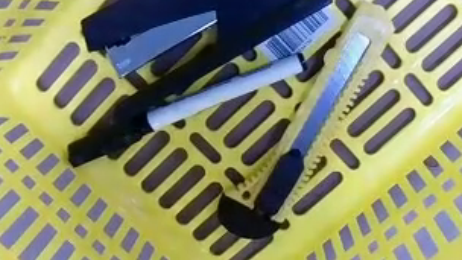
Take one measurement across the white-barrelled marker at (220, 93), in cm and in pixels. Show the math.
Physical size ~ 8.4 cm
Edges: (148, 122), (303, 60)
Apparent size = sqrt((303 - 148)**2 + (122 - 60)**2) = 167 px
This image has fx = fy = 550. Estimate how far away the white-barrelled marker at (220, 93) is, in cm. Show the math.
Distance = focal length * physical size / apparent size = 550 * 8.4 / 167 = 27.7 cm
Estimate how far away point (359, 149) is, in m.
0.297
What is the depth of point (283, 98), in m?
0.287
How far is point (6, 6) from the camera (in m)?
0.212
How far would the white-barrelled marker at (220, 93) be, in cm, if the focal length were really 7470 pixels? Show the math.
Distance = focal length * physical size / apparent size = 7470 * 8.4 / 167 = 375.7 cm
